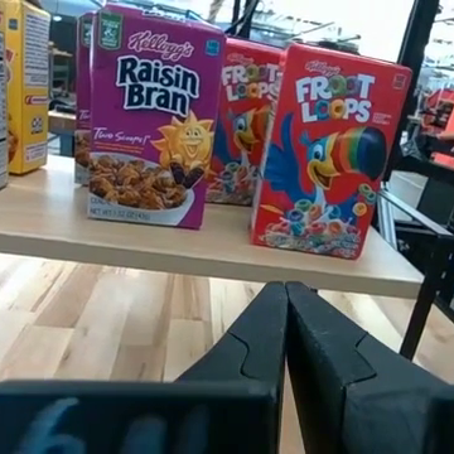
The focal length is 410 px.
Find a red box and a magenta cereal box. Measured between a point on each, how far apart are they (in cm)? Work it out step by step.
Red box: at (250, 76), depth ≈ 31.5 cm
Magenta cereal box: at (157, 58), depth ≈ 24.0 cm
Difference across the image ≈ 5.8 cm
Depth difference = 31.5 − 24.0 = 7.5 cm
Straight-line distance = √(difference across the image² + depth difference²) = √(5.8² + 7.5²) = 9.5 cm
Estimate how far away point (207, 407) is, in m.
0.035
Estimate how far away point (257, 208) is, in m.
0.265
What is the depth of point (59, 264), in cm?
50.9
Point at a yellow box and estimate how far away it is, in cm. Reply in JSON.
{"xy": [28, 56], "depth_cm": 29.9}
